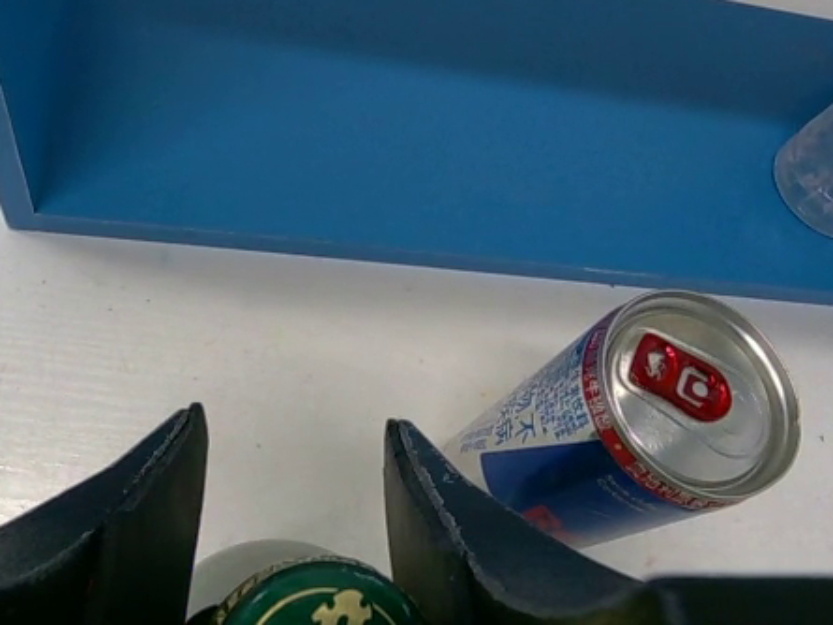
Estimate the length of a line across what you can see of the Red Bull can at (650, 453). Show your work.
True size ~ 4.8 cm
Opposite edges: (567, 349), (699, 514)
Size in the image = sqrt((699 - 567)**2 + (514 - 349)**2) = 211 px
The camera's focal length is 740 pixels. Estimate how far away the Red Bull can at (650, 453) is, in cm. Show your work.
Depth = focal length * true size / size in the image = 740 * 4.8 / 211 = 16.8 cm
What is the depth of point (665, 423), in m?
0.163
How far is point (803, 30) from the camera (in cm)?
44.4
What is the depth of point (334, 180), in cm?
32.4
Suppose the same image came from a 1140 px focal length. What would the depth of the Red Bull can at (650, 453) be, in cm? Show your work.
Depth = focal length * true size / size in the image = 1140 * 4.8 / 211 = 25.9 cm
